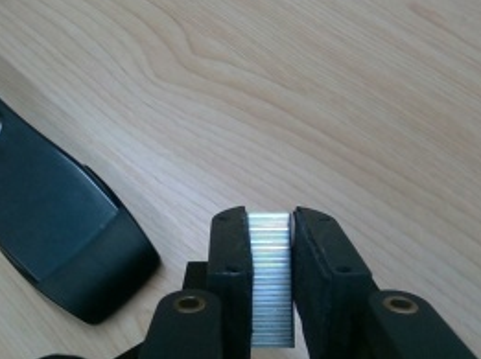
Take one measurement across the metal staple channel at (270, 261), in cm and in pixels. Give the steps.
True size ≈ 3.4 cm
Endpoints: (269, 213), (273, 346)
Apparent size = √((273 - 269)² + (346 - 213)²) = 133 px
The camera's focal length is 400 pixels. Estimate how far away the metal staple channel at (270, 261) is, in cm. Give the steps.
Distance from the camera = focal length · true size / apparent size = 400 · 3.4 / 133 = 10.2 cm
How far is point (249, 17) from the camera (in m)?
0.232
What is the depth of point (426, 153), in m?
0.191
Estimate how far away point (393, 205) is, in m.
0.181
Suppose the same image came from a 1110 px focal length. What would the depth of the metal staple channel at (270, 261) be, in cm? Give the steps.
Distance from the camera = focal length · true size / apparent size = 1110 · 3.4 / 133 = 28.4 cm
